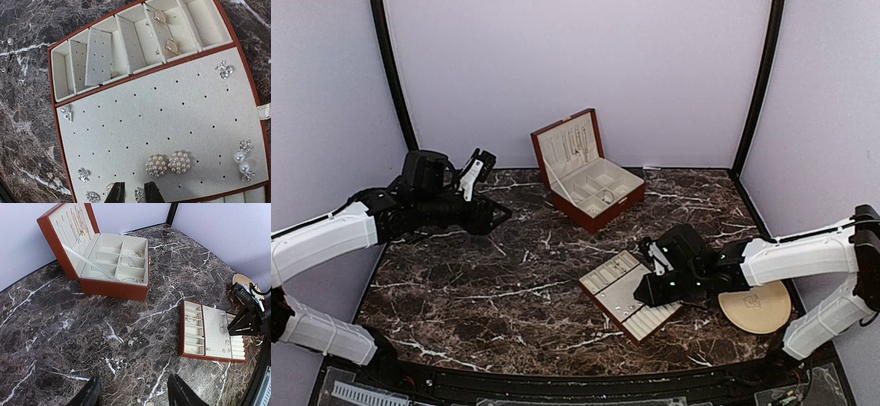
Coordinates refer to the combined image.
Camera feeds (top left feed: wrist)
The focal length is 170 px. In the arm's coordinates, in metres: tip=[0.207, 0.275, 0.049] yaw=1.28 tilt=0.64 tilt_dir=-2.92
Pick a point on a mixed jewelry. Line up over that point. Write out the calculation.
Mixed jewelry: pixel (170, 164)
Where the gripper would land: (141, 181)
Error right in the picture ≈ 0.020 m
Error up in the picture ≈ 0.014 m
Picture right, in the arm's axes = (cos(yaw), sin(yaw)) = (cos(1.28), sin(1.28)) = (0.287, 0.958)
Picture up, in the arm's axes = (-sin(yaw), cos(yaw)) = (-0.958, 0.287)
Move = error right × picture right + error up × picture up = 0.020 × (0.287, 0.958) + 0.014 × (-0.958, 0.287) = (-0.008, 0.023) m
Goal = tip + move = (0.207, 0.275) + (-0.008, 0.023) = (0.199, 0.298) m
Distance to move = √((-0.008)² + 0.023²) = 0.024 m
Lined up before moving (within 0.02 m)? 0.024 ≥ 0.02, so no
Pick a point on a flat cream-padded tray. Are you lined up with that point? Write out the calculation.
Flat cream-padded tray: pixel (128, 116)
Where the gripper would land: (141, 181)
Error right in the picture ≈ -0.009 m
Error up in the picture ≈ 0.044 m
Picture right, in the arm's axes = (cos(yaw), sin(yaw)) = (cos(1.28), sin(1.28)) = (0.287, 0.958)
Picture up, in the arm's axes = (-sin(yaw), cos(yaw)) = (-0.958, 0.287)
Move = error right × picture right + error up × picture up = -0.009 × (0.287, 0.958) + 0.044 × (-0.958, 0.287) = (-0.045, 0.004) m
Goal = tip + move = (0.207, 0.275) + (-0.045, 0.004) = (0.162, 0.279) m
Distance to move = √((-0.045)² + 0.004²) = 0.045 m
Lined up (within 0.02 m)? 0.045 ≥ 0.02, so no
